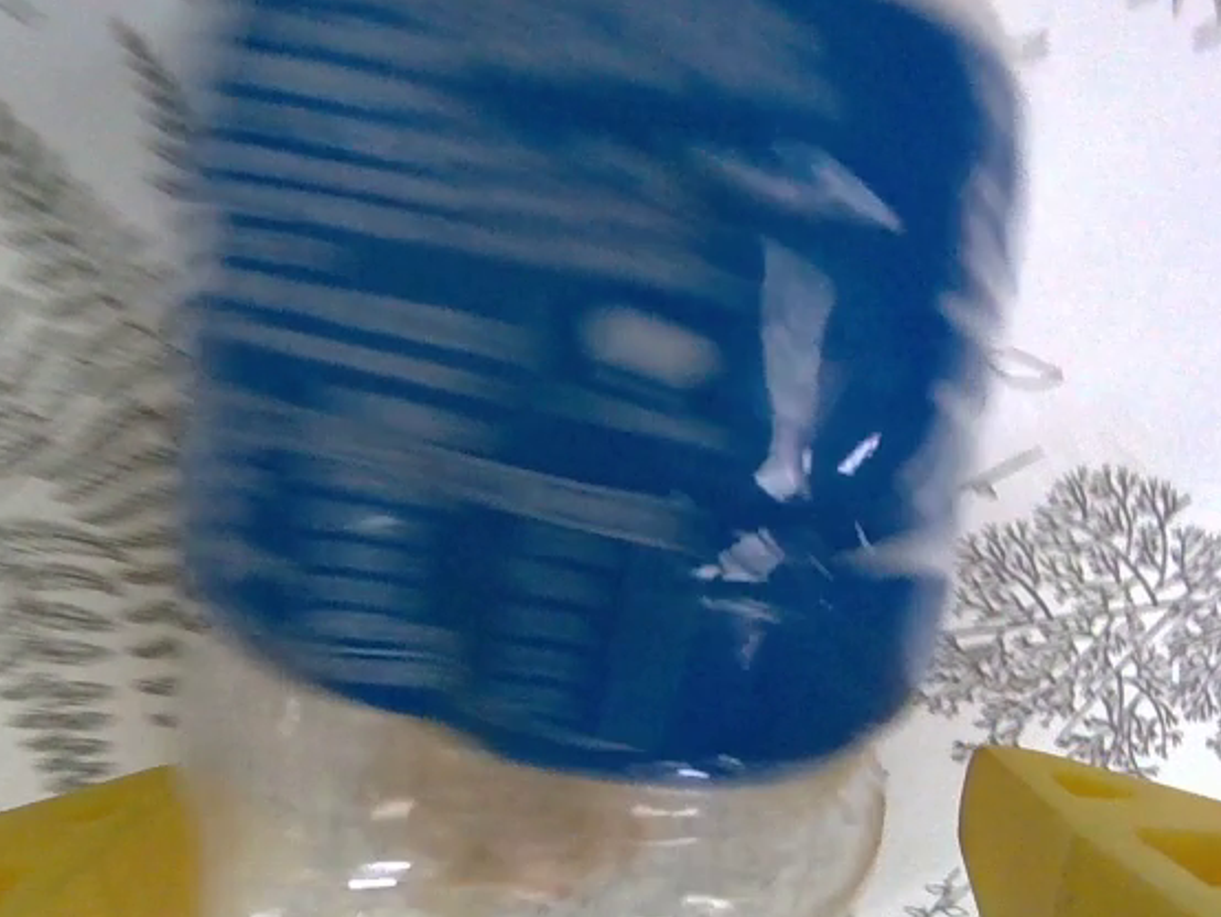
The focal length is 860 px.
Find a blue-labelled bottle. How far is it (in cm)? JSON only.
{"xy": [600, 296], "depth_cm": 9.8}
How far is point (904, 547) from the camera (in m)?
0.115
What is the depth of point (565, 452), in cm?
10.1
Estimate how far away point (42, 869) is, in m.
0.070
